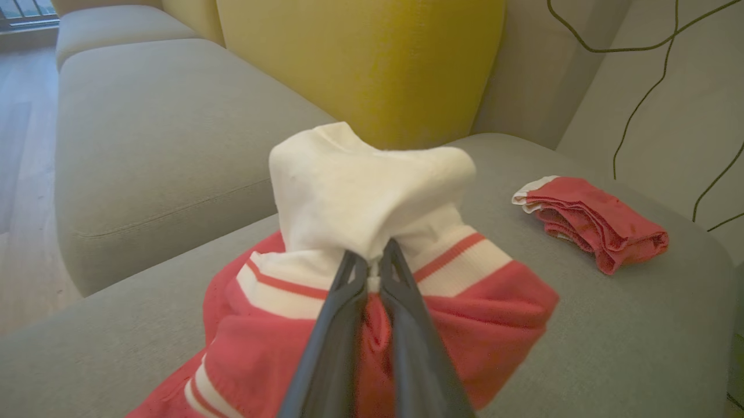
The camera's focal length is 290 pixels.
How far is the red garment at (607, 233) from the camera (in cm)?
34.1
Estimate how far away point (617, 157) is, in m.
0.788
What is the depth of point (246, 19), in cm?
100.9
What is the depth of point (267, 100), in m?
0.728
